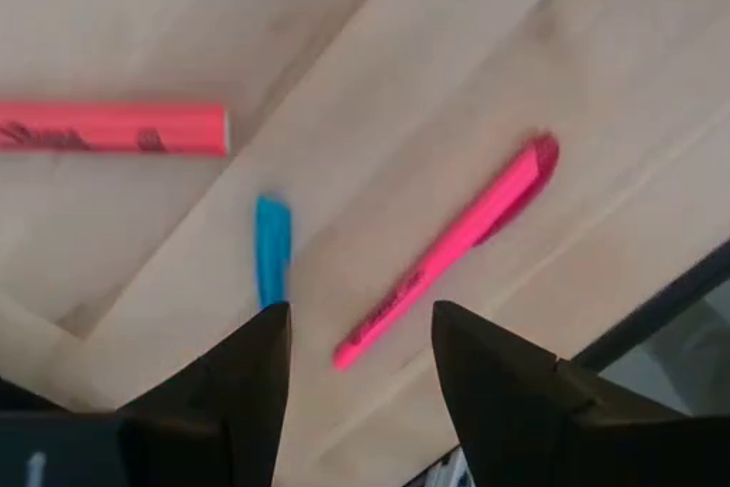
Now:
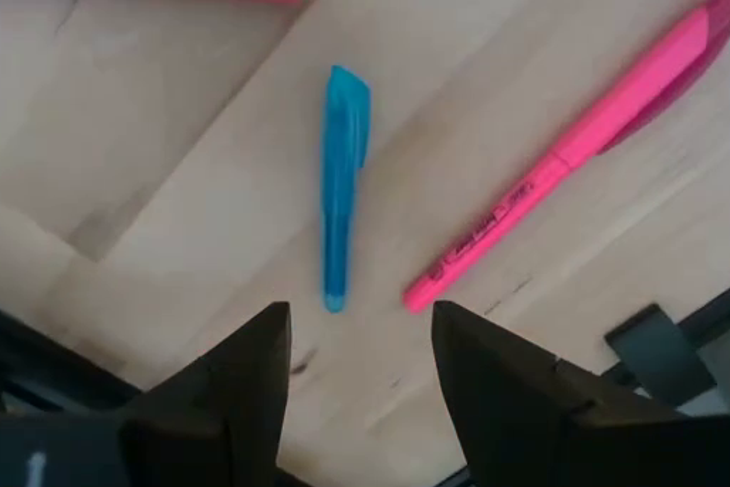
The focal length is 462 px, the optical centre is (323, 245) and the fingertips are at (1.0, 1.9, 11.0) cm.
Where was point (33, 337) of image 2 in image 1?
[33, 398]
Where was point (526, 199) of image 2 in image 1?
[420, 283]
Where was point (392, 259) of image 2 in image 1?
[319, 331]
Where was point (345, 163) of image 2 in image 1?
[275, 258]
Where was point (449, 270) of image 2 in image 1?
[365, 337]
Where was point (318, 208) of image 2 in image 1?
[256, 293]
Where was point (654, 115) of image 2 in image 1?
[510, 220]
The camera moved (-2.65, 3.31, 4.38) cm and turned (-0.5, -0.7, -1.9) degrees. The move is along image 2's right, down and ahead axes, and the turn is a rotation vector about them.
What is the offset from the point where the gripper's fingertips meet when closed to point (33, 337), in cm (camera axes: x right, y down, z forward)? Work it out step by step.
Same point in image 1: (33, 398)
Lens distortion: small
Corrected for the turn = (33, 398) rotated by (0.5, 0.7, 1.9) degrees = (37, 383)
Parallax in y = 383 - 337 = 46 px
Pixels from centre = 383 - 245 = 138 px
Depth = (focal length * move down - pixels from centre * move ahead) / parallax = (462 * 3.31 - 138 * 4.38) / 46 = (1529.22 - 604.44) / 46 = 924.78 / 46 = 20.1 cm
Right of the camera: about -12.8 cm
Down from the camera: about 4.0 cm
From the fingertips = (right, down, depth) - fingertips = (-12.8, 4.0, 20.1) - (1.0, 1.9, 11.0) = (-13.8, 2.1, 9.1) cm
Between the fingers? no
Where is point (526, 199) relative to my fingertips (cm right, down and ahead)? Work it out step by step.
Same point in image 1: (420, 283)
Lens distortion: small
Corrected for the turn = (420, 283) rotated by (0.5, 0.7, 1.9) degrees = (425, 282)
Parallax in x = 425 - 526 = -101 px
Pixels from centre = 425 - 323 = 102 px
Depth = (focal length * move right - pixels from centre * move ahead) / parallax = (462 * (-2.65) - 102 * 4.38) / (-101) = (-1224.3 - 446.76) / (-101) = -1671.06 / (-101) = 16.5 cm
Right of the camera = (x - centre x) * depth / focal length = (526 - 323) * 16.5 / 462 = 7.2 cm
Down from the camera = (y - centre y) * depth / focal length = (199 - 245) * 16.5 / 462 = -1.6 cm
From the fingertips = (right, down, depth) - fingertips = (7.2, -1.6, 16.5) - (1.0, 1.9, 11.0) = (6.2, -3.5, 5.5) cm
Between the fingers? no
